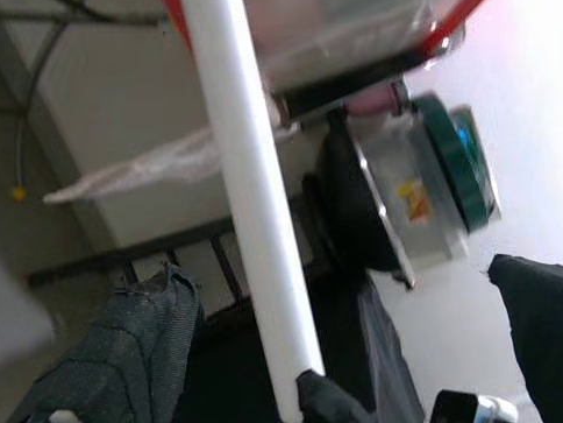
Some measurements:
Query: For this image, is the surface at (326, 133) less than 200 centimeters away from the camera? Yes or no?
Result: Yes.
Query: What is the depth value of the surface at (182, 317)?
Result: 9.3 centimeters.
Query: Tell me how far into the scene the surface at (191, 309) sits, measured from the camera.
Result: 9.7 centimeters.
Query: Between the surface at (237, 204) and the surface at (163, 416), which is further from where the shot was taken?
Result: The surface at (237, 204).
